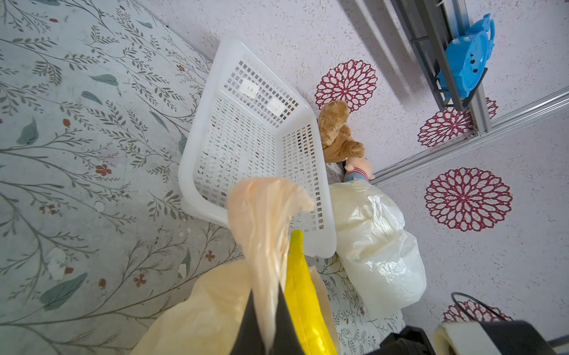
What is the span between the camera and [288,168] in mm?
456

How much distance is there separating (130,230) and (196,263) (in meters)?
0.087

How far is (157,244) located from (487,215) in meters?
0.895

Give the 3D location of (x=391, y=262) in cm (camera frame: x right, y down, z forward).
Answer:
(24.2, 16.2, 39.5)

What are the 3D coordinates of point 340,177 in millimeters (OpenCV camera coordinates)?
(248, 6, 701)

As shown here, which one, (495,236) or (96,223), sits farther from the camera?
(495,236)

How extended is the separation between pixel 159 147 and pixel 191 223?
0.114 m

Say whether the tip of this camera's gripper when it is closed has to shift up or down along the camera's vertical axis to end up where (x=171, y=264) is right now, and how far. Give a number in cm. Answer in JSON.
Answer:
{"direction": "down", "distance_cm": 5.1}

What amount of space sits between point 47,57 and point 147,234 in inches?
9.35

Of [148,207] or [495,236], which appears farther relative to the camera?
[495,236]

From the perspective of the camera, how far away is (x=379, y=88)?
564mm

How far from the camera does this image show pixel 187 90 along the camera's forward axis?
1.231 ft

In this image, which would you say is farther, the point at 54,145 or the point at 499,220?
the point at 499,220

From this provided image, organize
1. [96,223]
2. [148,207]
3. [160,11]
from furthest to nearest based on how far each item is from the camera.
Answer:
[160,11], [148,207], [96,223]

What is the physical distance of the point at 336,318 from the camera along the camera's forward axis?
0.391 m

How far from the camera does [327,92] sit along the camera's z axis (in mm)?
571

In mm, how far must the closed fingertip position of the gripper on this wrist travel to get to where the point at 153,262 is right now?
195

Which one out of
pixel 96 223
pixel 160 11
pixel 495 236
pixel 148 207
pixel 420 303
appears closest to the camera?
pixel 96 223

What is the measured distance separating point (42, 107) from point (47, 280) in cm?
17.3

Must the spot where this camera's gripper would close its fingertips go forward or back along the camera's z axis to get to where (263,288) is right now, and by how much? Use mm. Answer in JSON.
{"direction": "back", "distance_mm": 20}

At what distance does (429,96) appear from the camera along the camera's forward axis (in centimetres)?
59.1

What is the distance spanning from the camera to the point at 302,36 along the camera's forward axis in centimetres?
45.5

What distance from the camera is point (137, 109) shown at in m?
0.292

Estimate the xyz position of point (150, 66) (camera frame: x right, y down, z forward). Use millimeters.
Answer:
(-204, -176, 341)

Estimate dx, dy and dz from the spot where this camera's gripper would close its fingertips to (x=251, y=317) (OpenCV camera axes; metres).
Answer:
(-0.006, -0.006, -0.028)

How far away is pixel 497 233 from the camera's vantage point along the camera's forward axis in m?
0.589

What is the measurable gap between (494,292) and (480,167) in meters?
0.359
